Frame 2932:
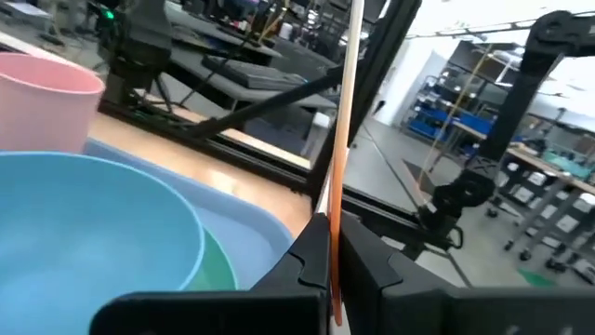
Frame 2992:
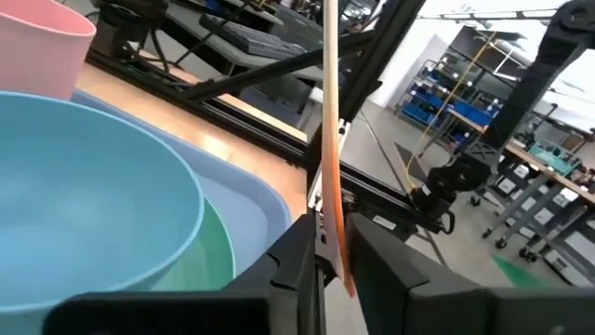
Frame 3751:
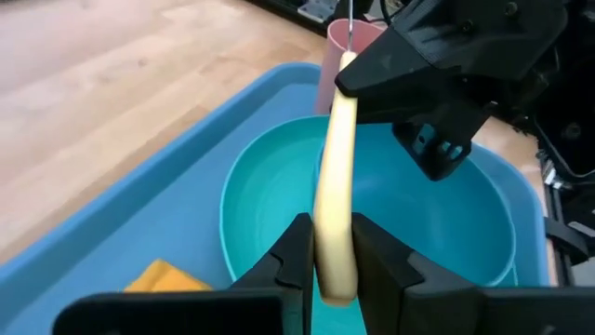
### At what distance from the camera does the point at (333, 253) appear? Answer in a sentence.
The distance from the camera to the point at (333, 253) comes out to 9 centimeters.

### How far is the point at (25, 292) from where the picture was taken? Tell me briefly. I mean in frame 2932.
The depth of the point at (25, 292) is 19 centimeters.

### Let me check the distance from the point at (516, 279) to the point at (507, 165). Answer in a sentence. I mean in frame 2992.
From the point at (516, 279) to the point at (507, 165) it is 185 centimeters.

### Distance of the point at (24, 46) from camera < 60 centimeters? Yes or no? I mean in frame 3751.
Yes

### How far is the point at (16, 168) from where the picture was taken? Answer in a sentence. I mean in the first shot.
The distance from the camera to the point at (16, 168) is 19 centimeters.

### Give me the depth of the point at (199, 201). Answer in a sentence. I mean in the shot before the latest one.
The estimated depth of the point at (199, 201) from the camera is 18 centimeters.

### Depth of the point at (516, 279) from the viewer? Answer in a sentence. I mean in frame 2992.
From the lens, the point at (516, 279) is about 303 centimeters away.

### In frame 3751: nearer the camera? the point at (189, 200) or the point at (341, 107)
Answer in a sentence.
Of the point at (189, 200) and the point at (341, 107), nearest the camera position is the point at (341, 107).

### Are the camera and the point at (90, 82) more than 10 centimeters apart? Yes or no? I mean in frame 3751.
Yes

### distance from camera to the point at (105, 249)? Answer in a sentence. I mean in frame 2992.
Along the camera's viewing axis, the point at (105, 249) is 20 centimeters out.

